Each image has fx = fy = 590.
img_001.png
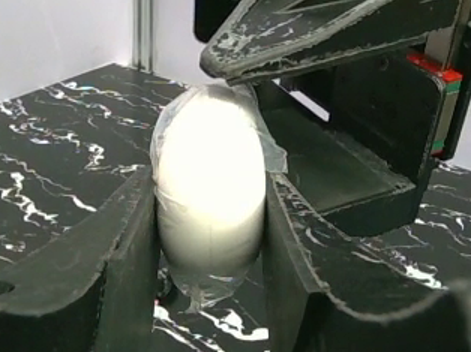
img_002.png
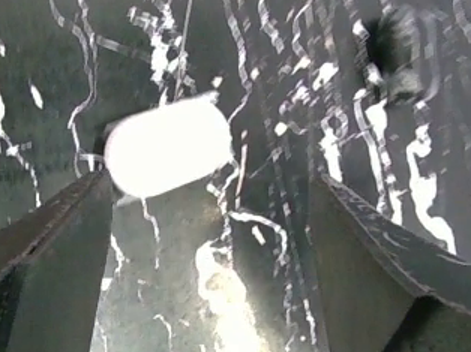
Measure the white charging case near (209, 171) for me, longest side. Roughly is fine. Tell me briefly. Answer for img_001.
Approximately 5cm.
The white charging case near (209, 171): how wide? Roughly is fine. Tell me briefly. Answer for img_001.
About 2cm, judging by the image.
